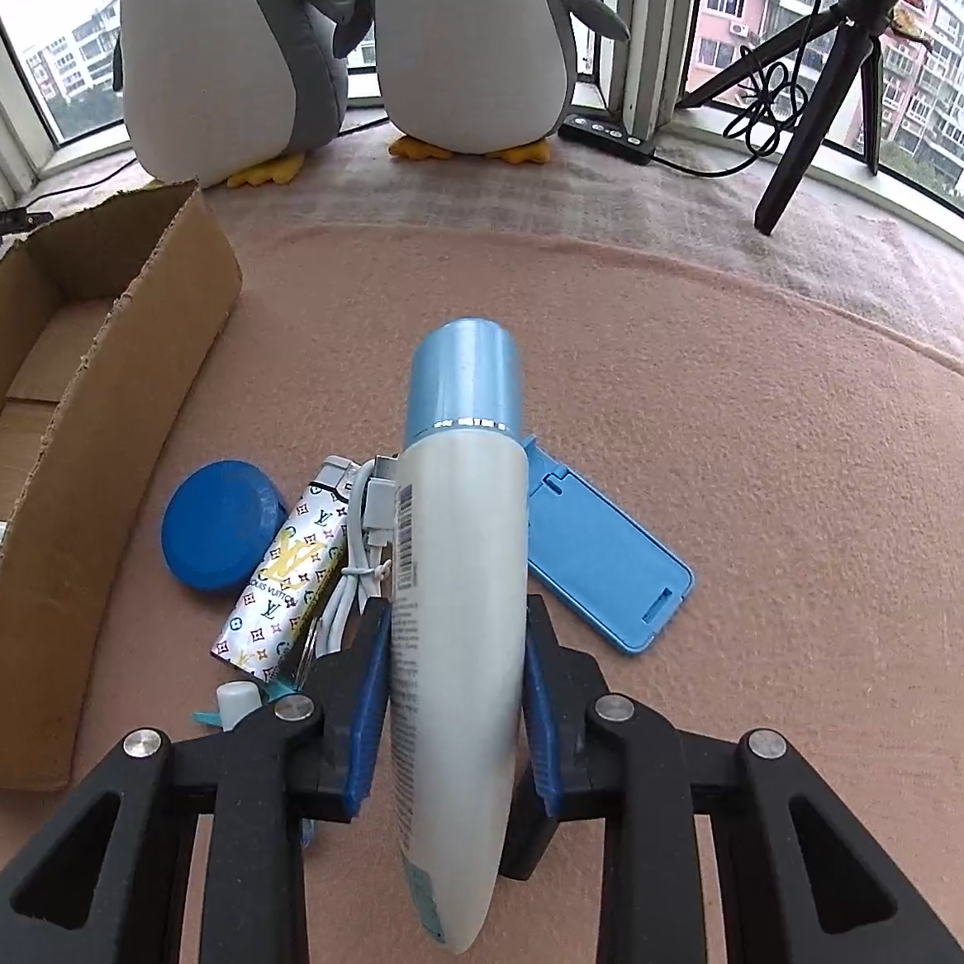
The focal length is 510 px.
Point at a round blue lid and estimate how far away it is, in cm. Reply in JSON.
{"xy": [223, 519], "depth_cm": 16.5}
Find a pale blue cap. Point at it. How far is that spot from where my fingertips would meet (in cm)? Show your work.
Where the fingertips would meet: pixel (457, 620), depth ≈ 12.9 cm
Pale blue cap: pixel (466, 366), depth ≈ 11.4 cm
Ahead = object depth − fingertip depth = 11.4 − 12.9 = -1.5 cm
Right of the fingertips ≈ 0.2 cm
Down from the fingertips ≈ -6.2 cm
Straight-line distance = √(ahead² + right² + down²) = √((-1.5)² + 0.2² + (-6.2)²) = 6.4 cm
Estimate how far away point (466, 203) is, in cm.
25.9
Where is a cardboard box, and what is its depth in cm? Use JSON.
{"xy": [44, 410], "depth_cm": 21.0}
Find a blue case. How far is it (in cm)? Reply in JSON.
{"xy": [604, 563], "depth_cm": 16.0}
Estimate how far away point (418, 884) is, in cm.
9.0
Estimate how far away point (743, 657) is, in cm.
14.5
